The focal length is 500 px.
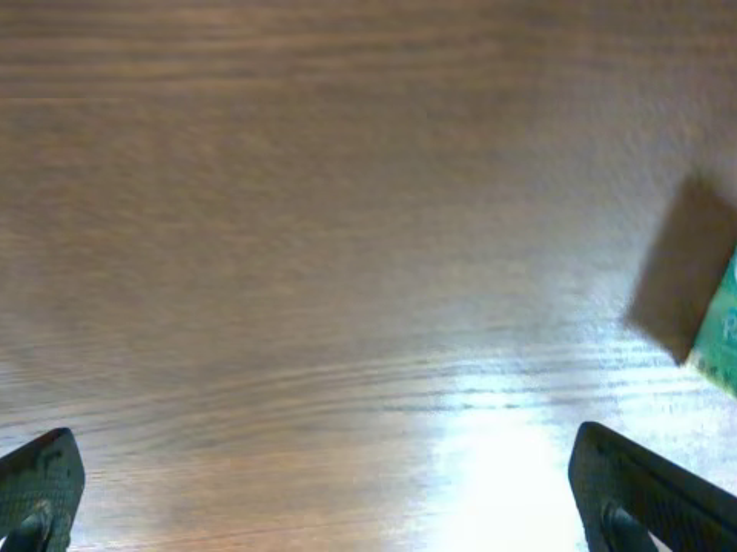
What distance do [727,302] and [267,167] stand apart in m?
0.236

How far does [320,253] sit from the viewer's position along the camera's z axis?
228mm

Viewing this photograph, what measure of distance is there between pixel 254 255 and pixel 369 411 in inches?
4.05

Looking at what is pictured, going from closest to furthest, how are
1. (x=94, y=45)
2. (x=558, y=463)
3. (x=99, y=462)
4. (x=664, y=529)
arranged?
(x=664, y=529)
(x=94, y=45)
(x=99, y=462)
(x=558, y=463)

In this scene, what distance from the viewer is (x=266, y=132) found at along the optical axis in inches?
8.13

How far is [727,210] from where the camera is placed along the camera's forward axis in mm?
259

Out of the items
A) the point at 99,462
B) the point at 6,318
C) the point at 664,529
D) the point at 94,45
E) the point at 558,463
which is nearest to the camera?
the point at 664,529

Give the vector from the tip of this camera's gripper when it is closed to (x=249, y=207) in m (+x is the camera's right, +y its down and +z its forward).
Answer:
(-0.044, -0.064, 0.121)

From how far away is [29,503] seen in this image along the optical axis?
75 millimetres

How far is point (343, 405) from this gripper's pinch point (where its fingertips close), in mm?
165

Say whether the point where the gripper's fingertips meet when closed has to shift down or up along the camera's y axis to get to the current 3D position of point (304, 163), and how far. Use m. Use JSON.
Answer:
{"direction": "up", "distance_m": 0.083}

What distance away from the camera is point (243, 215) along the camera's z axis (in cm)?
21.6

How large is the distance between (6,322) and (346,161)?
0.169 metres

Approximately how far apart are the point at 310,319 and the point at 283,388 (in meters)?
0.040

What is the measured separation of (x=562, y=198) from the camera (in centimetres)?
24.1

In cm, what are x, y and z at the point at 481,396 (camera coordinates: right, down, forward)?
(5.9, 6.4, 27.0)

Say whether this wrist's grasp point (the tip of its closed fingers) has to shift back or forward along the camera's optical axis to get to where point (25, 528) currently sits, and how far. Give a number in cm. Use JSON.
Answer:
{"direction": "back", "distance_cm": 1.8}

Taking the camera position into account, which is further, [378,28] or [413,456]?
[413,456]

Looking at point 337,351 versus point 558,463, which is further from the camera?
point 558,463

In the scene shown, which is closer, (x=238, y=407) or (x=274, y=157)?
(x=274, y=157)

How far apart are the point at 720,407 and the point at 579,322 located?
0.375 ft

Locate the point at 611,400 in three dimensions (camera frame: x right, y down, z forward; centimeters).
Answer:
(13.4, 7.0, 28.7)

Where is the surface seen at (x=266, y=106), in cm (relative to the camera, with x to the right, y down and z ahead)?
(-4.2, -7.0, 20.3)

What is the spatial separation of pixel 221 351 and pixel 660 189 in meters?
0.224

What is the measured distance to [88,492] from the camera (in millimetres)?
247

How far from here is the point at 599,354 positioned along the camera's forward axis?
0.275 m

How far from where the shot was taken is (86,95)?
0.189 metres
